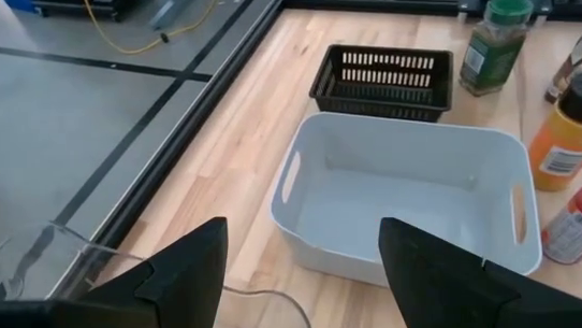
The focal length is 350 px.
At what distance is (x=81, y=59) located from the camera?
232.2cm

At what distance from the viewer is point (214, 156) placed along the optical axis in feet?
1.445

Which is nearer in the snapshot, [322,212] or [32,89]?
[322,212]

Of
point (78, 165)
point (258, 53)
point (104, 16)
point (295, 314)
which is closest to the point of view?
point (295, 314)

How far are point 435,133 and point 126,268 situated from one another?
0.334 meters

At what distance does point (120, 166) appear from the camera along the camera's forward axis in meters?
1.642

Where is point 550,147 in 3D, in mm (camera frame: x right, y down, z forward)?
(238, -15, 329)

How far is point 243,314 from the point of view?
0.308 meters

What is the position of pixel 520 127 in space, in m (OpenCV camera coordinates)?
(0.268, -0.043, 0.419)

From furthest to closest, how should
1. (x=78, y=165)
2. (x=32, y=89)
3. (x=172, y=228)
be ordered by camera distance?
1. (x=32, y=89)
2. (x=78, y=165)
3. (x=172, y=228)

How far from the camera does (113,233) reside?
36.1cm

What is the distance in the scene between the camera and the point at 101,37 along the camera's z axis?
2.488 metres

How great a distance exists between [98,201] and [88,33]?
167.4 cm

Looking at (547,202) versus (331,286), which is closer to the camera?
(331,286)

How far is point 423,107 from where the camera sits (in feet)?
1.241

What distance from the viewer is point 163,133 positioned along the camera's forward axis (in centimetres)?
175.4

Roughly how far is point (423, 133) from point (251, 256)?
0.669 feet

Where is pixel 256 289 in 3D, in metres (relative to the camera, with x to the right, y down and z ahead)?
(-0.033, 0.118, 0.322)

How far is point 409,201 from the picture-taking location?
36.6 cm

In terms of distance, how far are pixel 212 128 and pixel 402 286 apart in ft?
1.365

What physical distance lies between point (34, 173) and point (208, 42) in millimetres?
1281

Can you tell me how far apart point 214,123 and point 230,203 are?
14.3cm

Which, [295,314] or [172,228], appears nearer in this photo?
[295,314]
